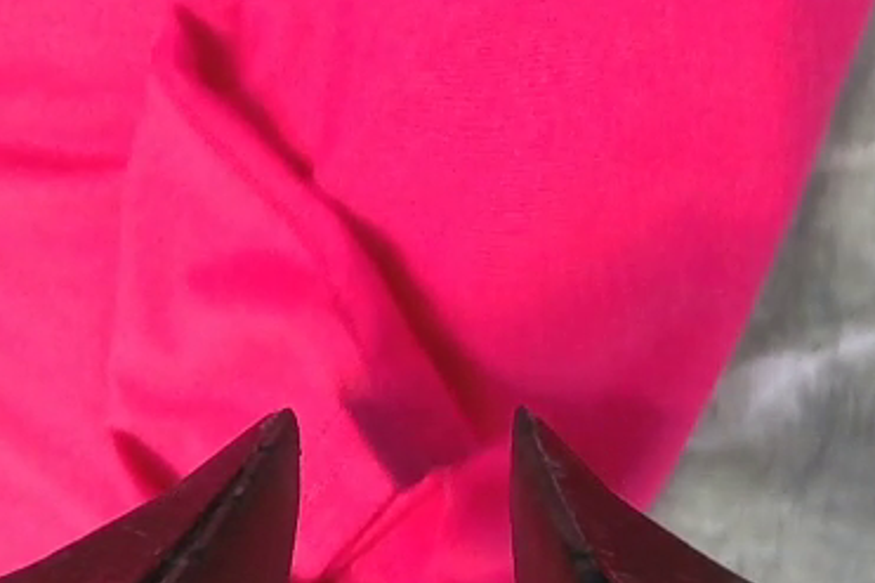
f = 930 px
Prompt: Is the red cloth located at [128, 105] leftward or rightward of the gripper?
Response: left

Prompt: How far should the end effector advance along its axis to be level with the red cloth? Report lengths in millimeters.
Response: ~66 mm

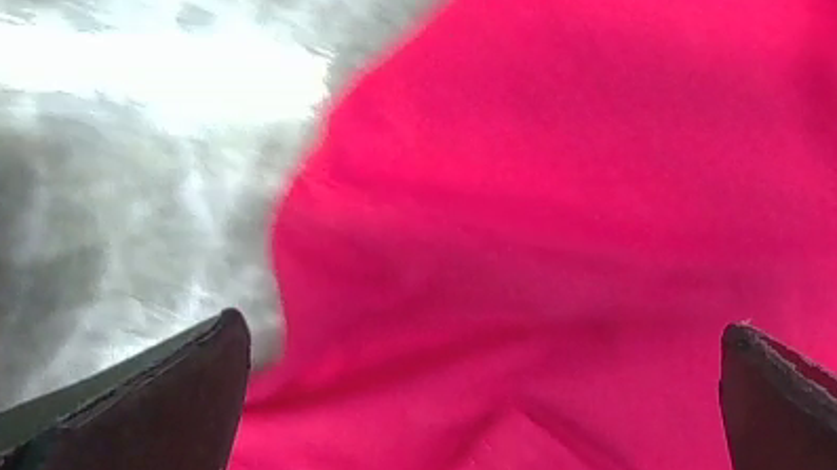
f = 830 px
Prompt: Is the red cloth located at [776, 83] leftward or rightward of the gripper?
Response: right

Prompt: How far should the end effector advance along its axis to be level with the red cloth? Report lengths in millimeters.
Response: ~89 mm

